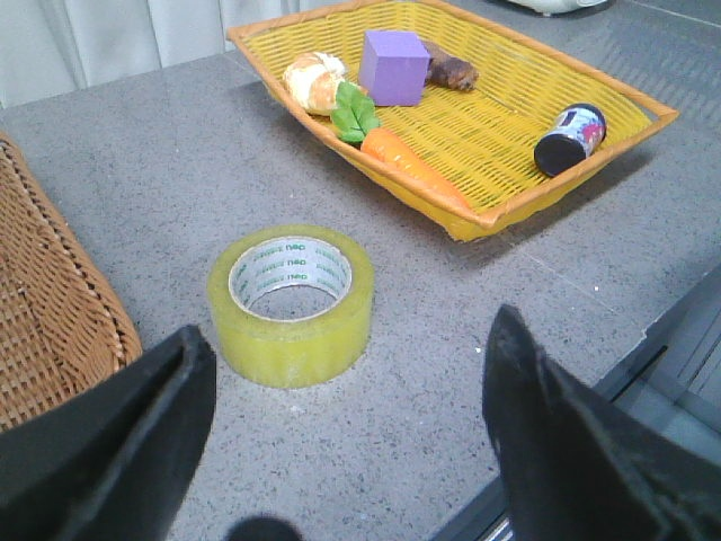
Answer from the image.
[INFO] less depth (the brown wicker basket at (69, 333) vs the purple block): The brown wicker basket
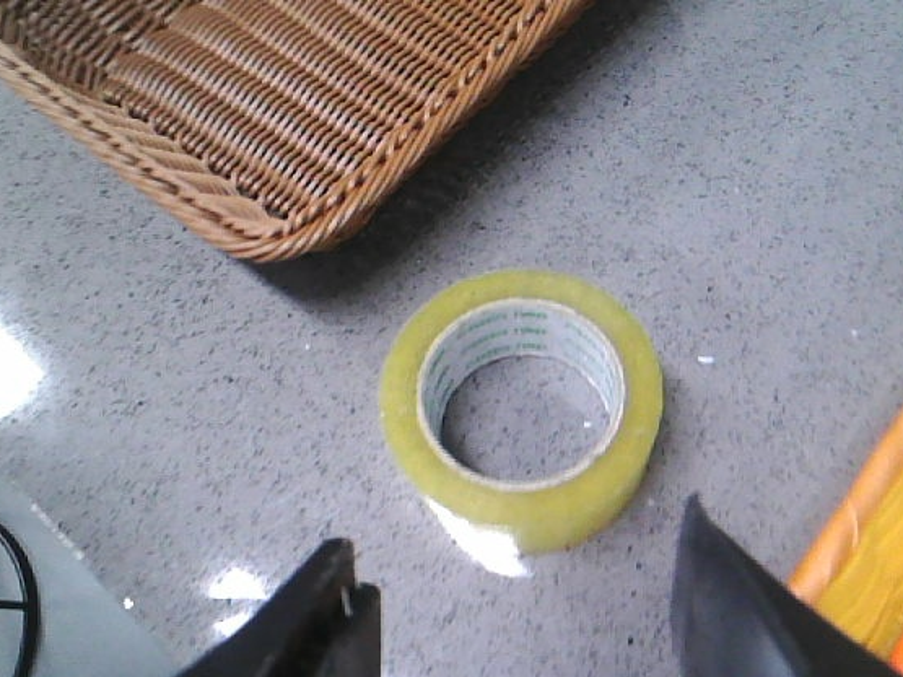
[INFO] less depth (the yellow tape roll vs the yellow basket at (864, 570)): The yellow basket
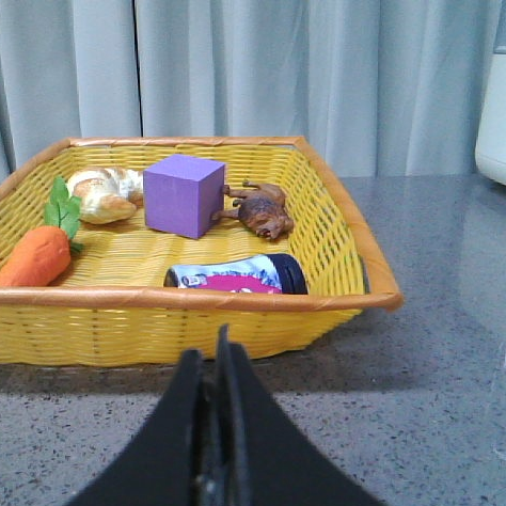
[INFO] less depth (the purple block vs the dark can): The dark can
